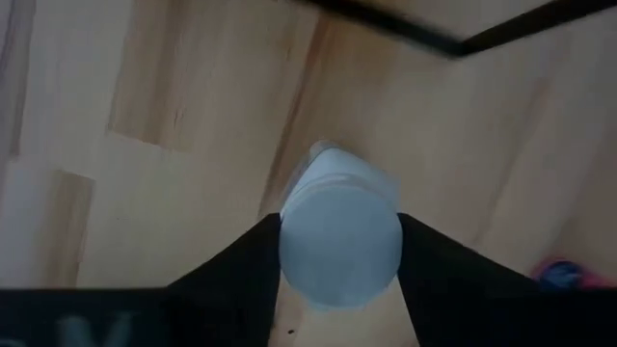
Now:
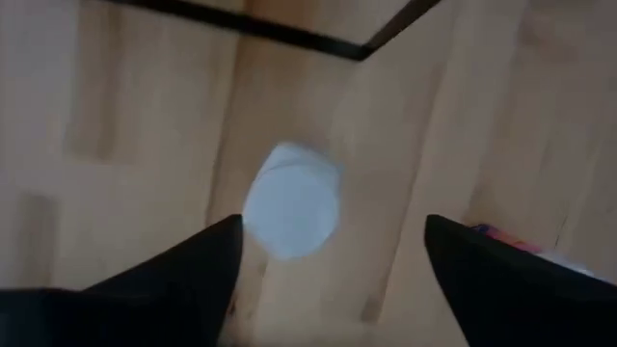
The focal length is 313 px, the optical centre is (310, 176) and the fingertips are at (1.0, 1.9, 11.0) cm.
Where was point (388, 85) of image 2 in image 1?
[485, 91]
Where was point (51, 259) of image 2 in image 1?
[79, 248]
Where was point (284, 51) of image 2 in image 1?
[371, 37]
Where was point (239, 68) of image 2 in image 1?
[315, 53]
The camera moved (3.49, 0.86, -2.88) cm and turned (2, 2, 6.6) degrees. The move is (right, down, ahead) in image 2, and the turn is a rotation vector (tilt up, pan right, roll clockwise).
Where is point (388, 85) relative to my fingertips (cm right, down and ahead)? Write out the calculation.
In image 1: (485, 91)
Lens distortion: small
Corrected for the turn = (485, 91) rotated by (-2, -2, -6.6) degrees = (459, 86)
Disparity in x = 459 - 388 = 71 px
Pixels from centre = 459 - 310 = 149 px
Depth = (focal length · move right - pixels from centre · move ahead) / disparity = (313 · 3.49 - 149 · (-2.88)) / 71 = (1092.37 - (-429.12)) / 71 = 1521.49 / 71 = 21.4 cm
Right of the camera = (x - centre x) · depth / focal length = (388 - 310) · 21.4 / 313 = 5.3 cm
Down from the camera = (y - centre y) · depth / focal length = (85 - 176) · 21.4 / 313 = -6.2 cm
From the fingertips = (right, down, depth) - fingertips = (5.3, -6.2, 21.4) - (1.0, 1.9, 11.0) = (4.3, -8.1, 10.4) cm
Between the fingers? no
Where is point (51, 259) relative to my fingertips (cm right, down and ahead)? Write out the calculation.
In image 1: (79, 248)
Lens distortion: small
Corrected for the turn = (79, 248) rotated by (-2, -2, -6.6) degrees = (70, 289)
Disparity in y = 289 - 259 = 30 px
Pixels from centre = 289 - 176 = 113 px
Depth = (focal length · move down - pixels from centre · move ahead) / disparity = (313 · 0.86 - 113 · (-2.88)) / 30 = (269.18 - (-325.44)) / 30 = 594.62 / 30 = 19.8 cm
Right of the camera ≈ -16.6 cm
Down from the camera ≈ 5.4 cm
From the fingertips = (right, down, depth) - fingertips = (-16.6, 5.4, 19.8) - (1.0, 1.9, 11.0) = (-17.6, 3.5, 8.8) cm
Between the fingers? no
